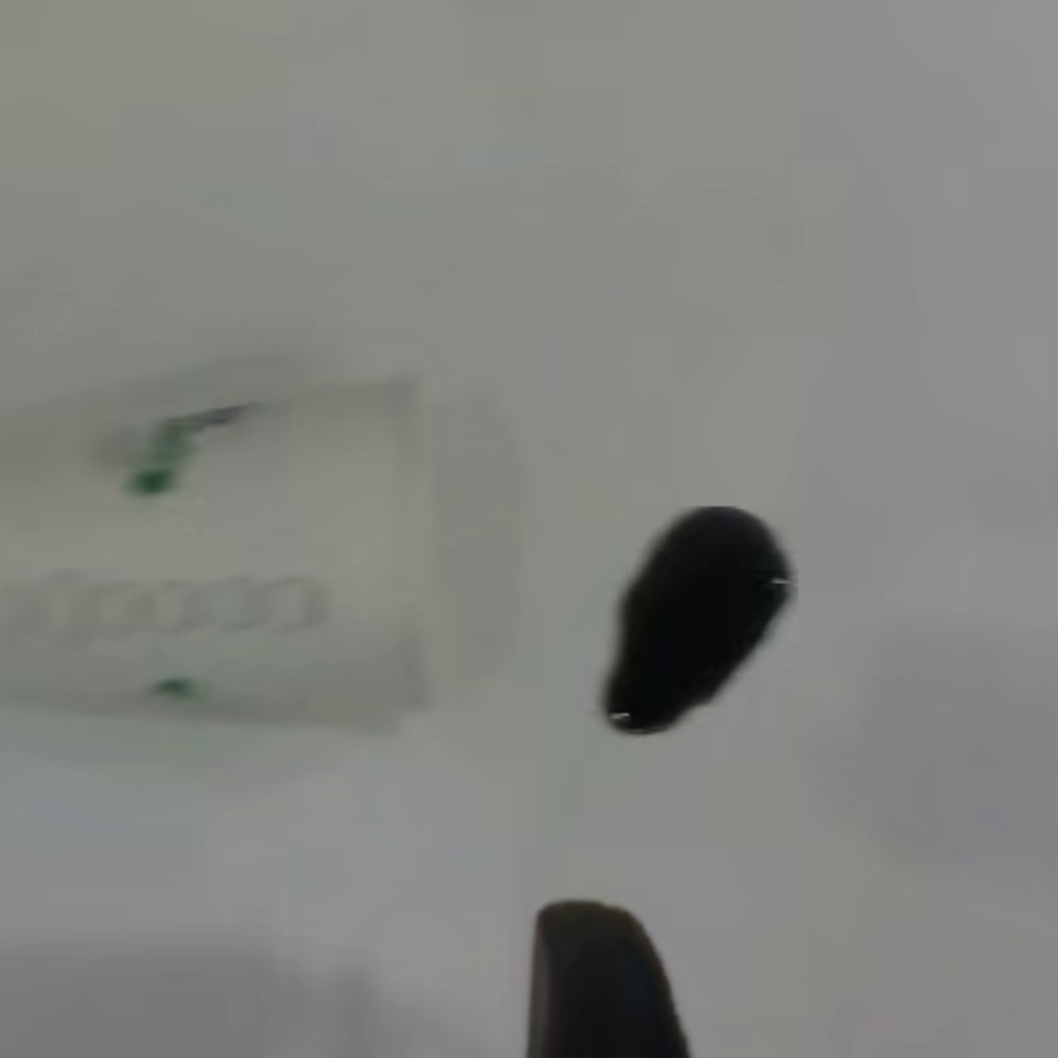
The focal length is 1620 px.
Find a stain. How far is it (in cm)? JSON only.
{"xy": [693, 621], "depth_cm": 46.0}
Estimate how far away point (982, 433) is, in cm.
47.7
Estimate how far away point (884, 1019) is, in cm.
43.7
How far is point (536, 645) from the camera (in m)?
0.455
